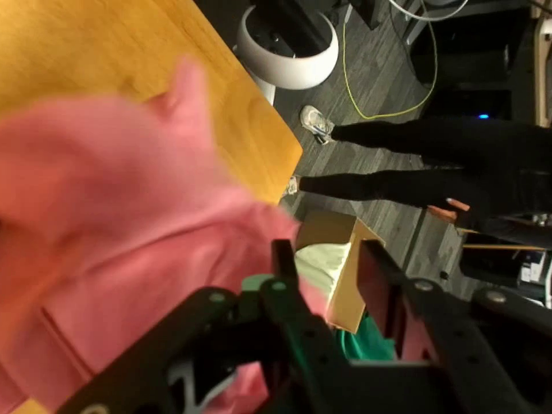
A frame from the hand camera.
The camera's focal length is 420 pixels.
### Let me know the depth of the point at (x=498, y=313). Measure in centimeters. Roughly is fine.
~12 cm.

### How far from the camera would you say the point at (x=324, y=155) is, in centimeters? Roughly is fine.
~173 cm.

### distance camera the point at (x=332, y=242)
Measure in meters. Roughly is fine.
~1.66 m.

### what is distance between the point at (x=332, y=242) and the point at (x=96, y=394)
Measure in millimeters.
~1598 mm.

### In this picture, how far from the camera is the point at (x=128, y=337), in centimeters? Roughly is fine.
~16 cm.

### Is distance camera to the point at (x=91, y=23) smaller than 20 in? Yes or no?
Yes.

